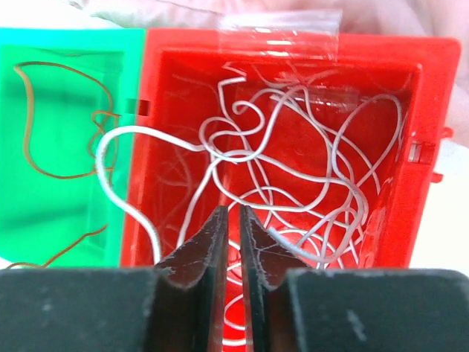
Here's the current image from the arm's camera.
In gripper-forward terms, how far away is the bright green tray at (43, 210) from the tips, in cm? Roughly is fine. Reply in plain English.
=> The forward offset of the bright green tray from the gripper's fingertips along the gripper's axis is 5 cm.
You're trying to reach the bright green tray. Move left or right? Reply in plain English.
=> With respect to the fingers, the bright green tray is located on the left.
